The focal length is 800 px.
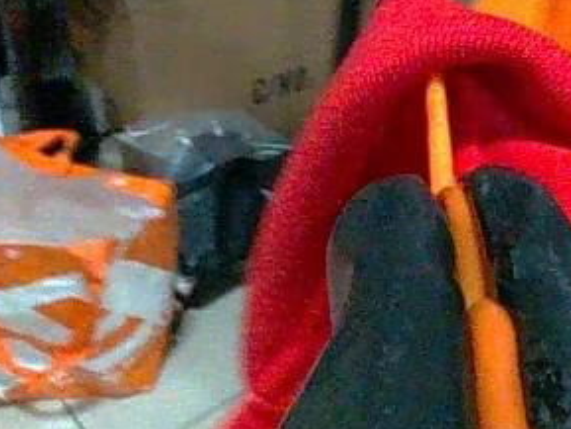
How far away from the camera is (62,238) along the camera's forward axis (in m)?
0.884

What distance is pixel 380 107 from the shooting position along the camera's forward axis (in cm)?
11.5

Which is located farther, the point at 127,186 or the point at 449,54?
the point at 127,186

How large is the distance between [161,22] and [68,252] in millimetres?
367

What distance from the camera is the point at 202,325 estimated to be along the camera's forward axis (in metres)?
1.091

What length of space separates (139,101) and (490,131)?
1.018m

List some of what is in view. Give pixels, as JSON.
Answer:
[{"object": "orange hanger", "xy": [498, 372]}]

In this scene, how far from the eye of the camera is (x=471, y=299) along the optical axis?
0.073 metres

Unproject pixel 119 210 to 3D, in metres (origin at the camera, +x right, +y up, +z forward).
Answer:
(-0.169, 0.005, 0.854)

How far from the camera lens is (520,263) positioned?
7.1 centimetres

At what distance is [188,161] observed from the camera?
1.129m

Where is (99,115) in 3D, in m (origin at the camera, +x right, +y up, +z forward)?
(-0.249, 0.136, 1.119)

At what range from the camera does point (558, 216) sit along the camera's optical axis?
7.8cm

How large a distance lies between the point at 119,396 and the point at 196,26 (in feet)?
1.579

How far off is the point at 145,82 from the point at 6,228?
0.938ft

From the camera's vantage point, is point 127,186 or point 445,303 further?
point 127,186

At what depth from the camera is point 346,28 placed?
26.65 inches

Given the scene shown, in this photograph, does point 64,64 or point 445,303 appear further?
point 64,64
